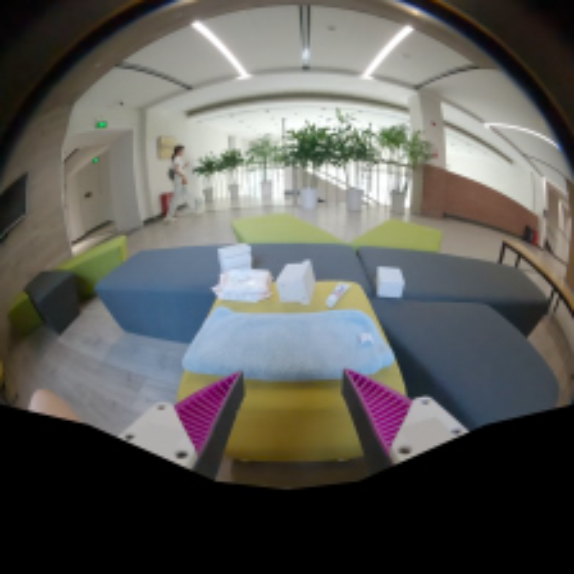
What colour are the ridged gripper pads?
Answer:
Magenta or purple
How far apart, point to point, are the yellow table located at (290, 418) and the pale blue-white towel located at (288, 342)? (in m)
Answer:
roughly 0.145 meters
I want to know how far pixel (134, 224) is from the camera. (in m)
Answer:
roughly 4.069 meters
i need the depth for the yellow table located at (290, 418)
(in m)
Answer:
roughly 0.317 meters
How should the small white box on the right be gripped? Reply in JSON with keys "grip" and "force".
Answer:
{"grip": "opposite sides", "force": "gentle"}
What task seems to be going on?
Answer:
Handling or folding a towel
depth of the pale blue-white towel located at (288, 342)
(in m)
Answer:
roughly 0.412 meters
